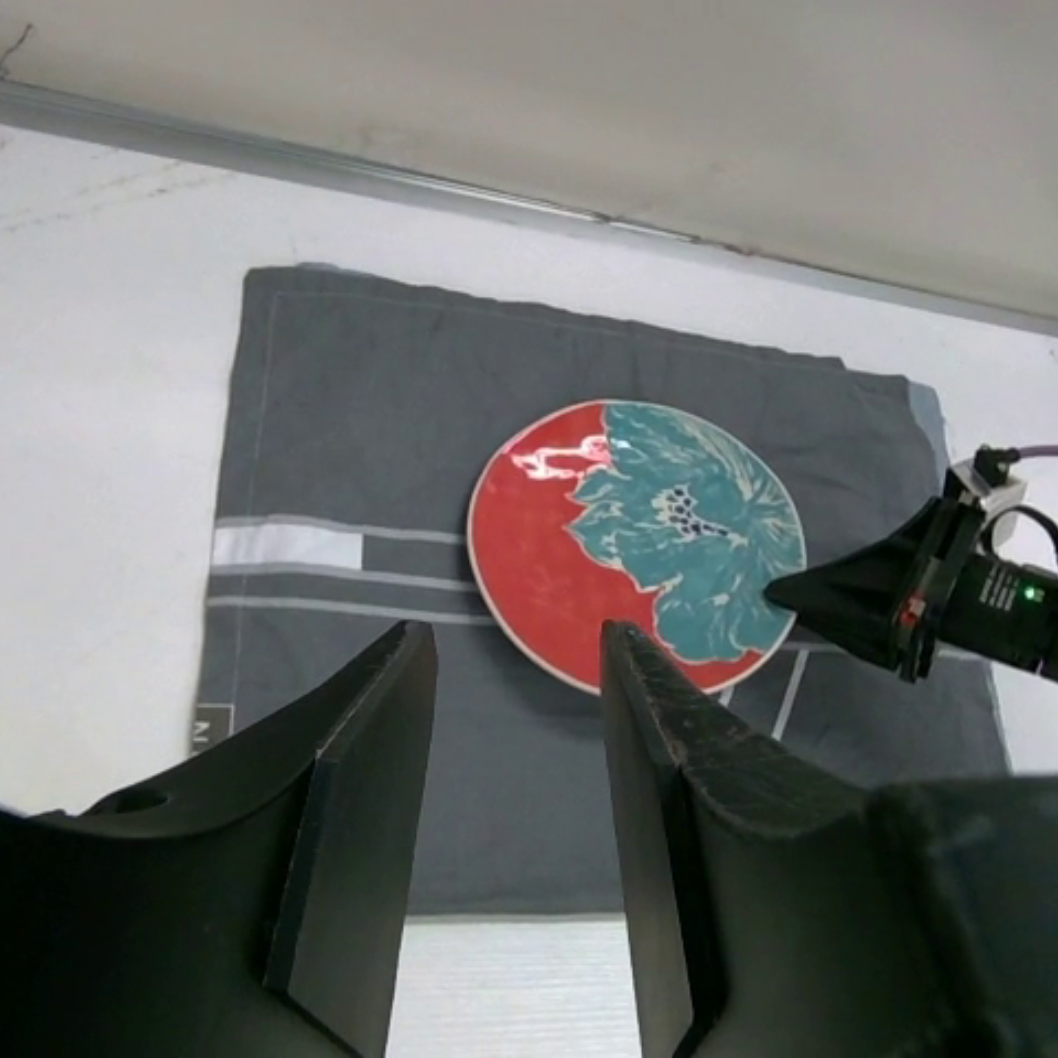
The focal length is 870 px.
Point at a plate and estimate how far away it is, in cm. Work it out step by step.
Position in the image: (640, 541)
Edges: (466, 545), (805, 545)
Size in the image = 805 − 466 = 339 px
Physical size ≈ 22.9 cm
Distance = focal length × physical size ÷ size in the image = 870 × 22.9 ÷ 339 = 58.8 cm
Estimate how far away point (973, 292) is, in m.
0.821
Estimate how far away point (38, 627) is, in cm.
45.5
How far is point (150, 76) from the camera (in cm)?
58.4
